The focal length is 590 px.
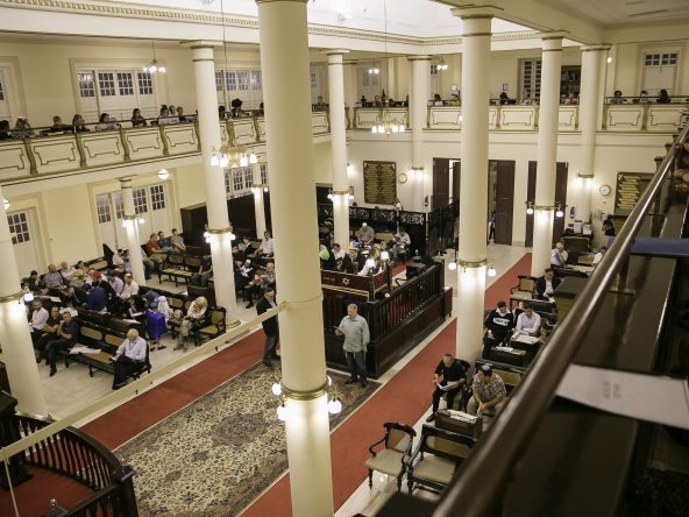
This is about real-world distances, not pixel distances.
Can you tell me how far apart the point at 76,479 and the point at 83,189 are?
12.7 metres

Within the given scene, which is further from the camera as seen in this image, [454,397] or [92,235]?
[92,235]

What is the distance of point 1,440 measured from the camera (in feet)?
27.2

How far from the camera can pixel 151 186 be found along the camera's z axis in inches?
827

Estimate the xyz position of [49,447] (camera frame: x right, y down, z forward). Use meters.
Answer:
(-4.22, 2.70, 8.39)

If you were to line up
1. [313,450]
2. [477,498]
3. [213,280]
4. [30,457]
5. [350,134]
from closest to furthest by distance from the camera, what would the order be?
[477,498] < [313,450] < [30,457] < [213,280] < [350,134]

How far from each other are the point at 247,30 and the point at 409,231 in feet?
30.9

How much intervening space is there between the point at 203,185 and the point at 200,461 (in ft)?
50.3

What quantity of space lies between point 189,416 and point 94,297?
202 inches

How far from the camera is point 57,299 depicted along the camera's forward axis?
1551 cm

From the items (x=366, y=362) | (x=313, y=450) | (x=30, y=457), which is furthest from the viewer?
(x=366, y=362)

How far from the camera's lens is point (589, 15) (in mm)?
14978

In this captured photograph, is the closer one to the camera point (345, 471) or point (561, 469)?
point (561, 469)

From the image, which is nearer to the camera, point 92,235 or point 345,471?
point 345,471

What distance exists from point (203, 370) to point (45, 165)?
5666 millimetres

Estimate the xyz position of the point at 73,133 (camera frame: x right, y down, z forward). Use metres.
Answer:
(-6.26, -2.90, 13.59)

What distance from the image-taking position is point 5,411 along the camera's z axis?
8340 mm

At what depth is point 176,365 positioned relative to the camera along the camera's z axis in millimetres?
5135

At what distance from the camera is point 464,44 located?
9.91m

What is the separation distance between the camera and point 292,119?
5.89 m

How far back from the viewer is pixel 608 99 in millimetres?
19783

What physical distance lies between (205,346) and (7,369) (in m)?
6.49

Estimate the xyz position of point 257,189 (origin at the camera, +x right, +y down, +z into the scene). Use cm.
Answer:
(-312, -249, 2118)
